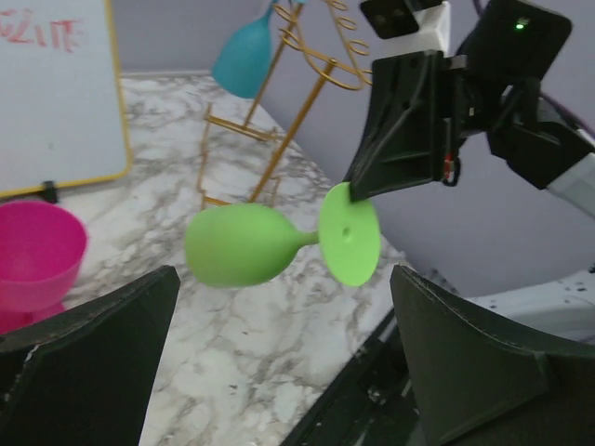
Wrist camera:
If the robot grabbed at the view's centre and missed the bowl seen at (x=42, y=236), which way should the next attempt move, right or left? left
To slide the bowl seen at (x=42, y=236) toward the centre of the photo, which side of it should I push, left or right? left
